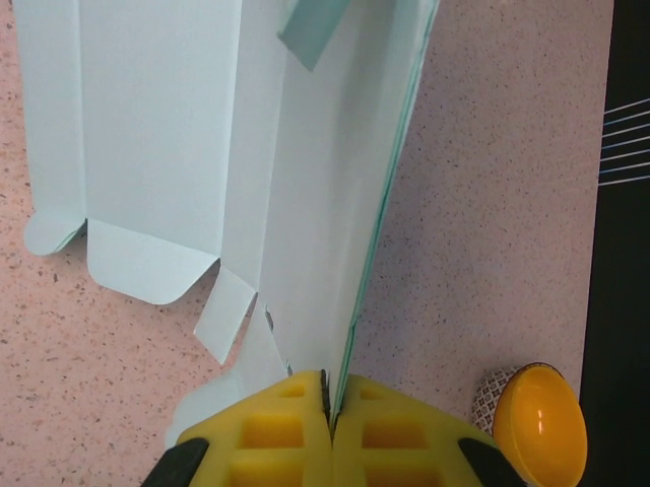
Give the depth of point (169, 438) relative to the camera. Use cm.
Around 28.3 cm.

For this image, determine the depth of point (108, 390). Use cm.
Depth: 27.9 cm.

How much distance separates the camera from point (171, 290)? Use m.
Looks like 0.212 m.

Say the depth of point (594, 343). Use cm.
52.2 cm, roughly.

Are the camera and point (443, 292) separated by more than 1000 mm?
no

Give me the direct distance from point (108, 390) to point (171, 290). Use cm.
Best guess: 12.5 cm.

